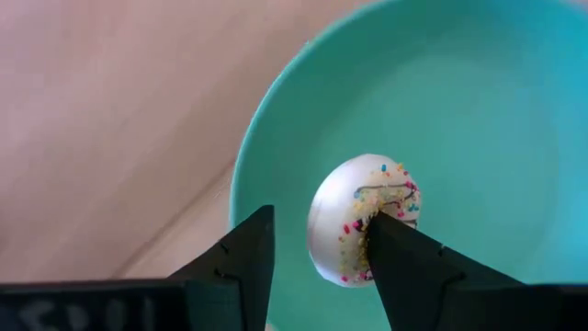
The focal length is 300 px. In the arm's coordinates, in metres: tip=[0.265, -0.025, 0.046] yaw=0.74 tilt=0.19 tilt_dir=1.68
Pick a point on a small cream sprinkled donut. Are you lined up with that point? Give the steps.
Small cream sprinkled donut: at (370, 187)
Going straight down, the gripper lands at: (324, 219)
Error right in the image ~ 0.013 m
Error up in the image ~ 0.015 m
Image right, in the arm's axes = (cos(yaw), sin(yaw)) = (cos(0.74), sin(0.74)) = (0.738, 0.674)
Image up, in the arm's axes = (-sin(yaw), cos(yaw)) = (-0.674, 0.738)
Move = error right * image right + error up * image up = 0.013 * (0.738, 0.674) + 0.015 * (-0.674, 0.738) = (-0.001, 0.020) m
Target = tip + move = (0.265, -0.025) + (-0.001, 0.020) = (0.264, -0.005) m
Distance to move = sqrt((-0.001)**2 + 0.020**2) = 0.02002 m
Lined up (within 0.02 m)? 0.02002 >= 0.02, so no
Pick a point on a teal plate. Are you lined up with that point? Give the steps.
Teal plate: at (439, 84)
Going straight down, the gripper lands at: (324, 219)
Error right in the image ~ 0.061 m
Error up in the image ~ 0.051 m
Image right, in the arm's axes = (cos(yaw), sin(yaw)) = (cos(0.74), sin(0.74)) = (0.738, 0.674)
Image up, in the arm's axes = (-sin(yaw), cos(yaw)) = (-0.674, 0.738)
Move = error right * image right + error up * image up = 0.061 * (0.738, 0.674) + 0.051 * (-0.674, 0.738) = (0.011, 0.079) m
Target = tip + move = (0.265, -0.025) + (0.011, 0.079) = (0.276, 0.054) m
Distance to move = sqrt(0.011**2 + 0.079**2) = 0.080 m
Lined up (within 0.02 m)? 0.080 >= 0.02, so no
